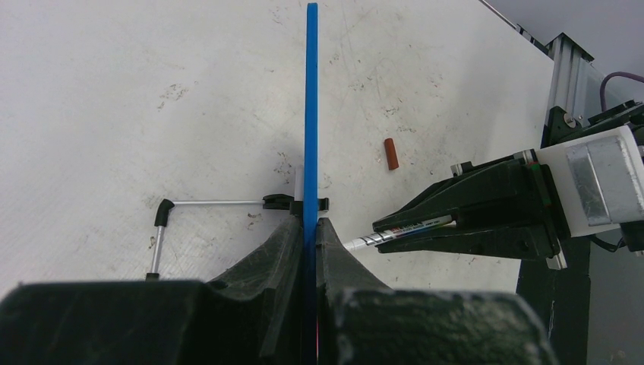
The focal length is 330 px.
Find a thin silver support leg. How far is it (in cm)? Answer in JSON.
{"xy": [162, 229], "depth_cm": 30.6}
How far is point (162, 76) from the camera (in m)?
0.351
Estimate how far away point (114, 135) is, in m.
0.316
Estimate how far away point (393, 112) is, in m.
0.454
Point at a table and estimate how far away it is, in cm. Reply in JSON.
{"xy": [115, 91], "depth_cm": 32.8}
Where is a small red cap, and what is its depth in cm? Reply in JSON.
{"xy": [390, 154], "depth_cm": 42.2}
